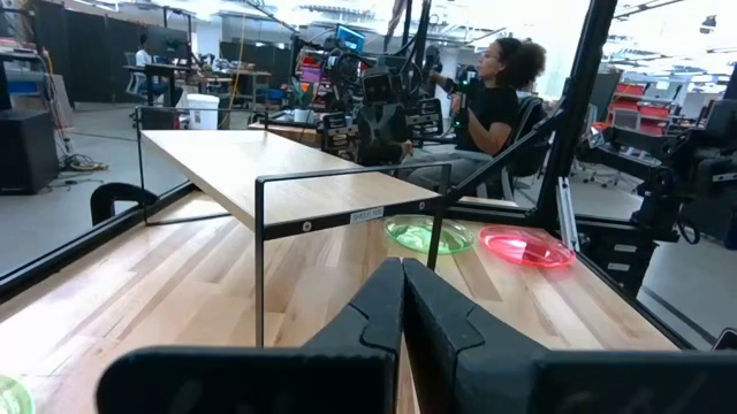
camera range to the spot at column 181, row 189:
713 millimetres
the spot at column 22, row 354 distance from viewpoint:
318 millimetres
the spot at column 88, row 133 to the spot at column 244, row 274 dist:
4961 millimetres
